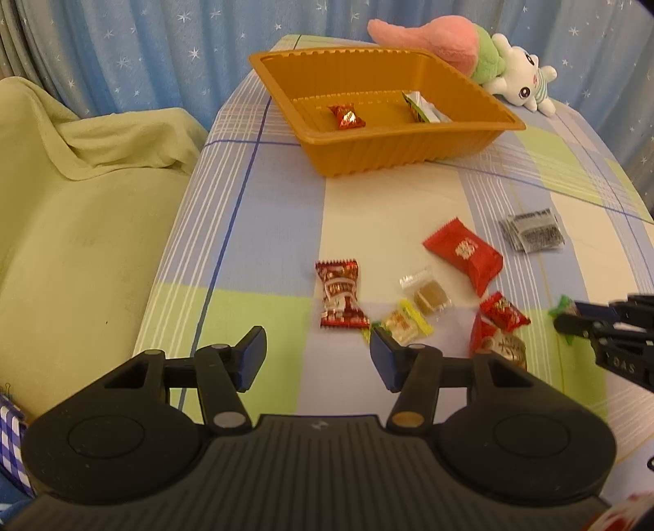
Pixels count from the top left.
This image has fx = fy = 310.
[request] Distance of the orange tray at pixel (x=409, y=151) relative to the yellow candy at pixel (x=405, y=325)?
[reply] It's about 167 millimetres.
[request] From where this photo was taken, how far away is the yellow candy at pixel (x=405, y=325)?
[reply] Approximately 200 millimetres.
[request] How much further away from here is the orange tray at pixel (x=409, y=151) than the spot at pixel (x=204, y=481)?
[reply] Something like 232 millimetres.
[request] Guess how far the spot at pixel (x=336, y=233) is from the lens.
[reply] Roughly 253 millimetres.
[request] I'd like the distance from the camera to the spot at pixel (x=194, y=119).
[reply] Close to 717 millimetres.
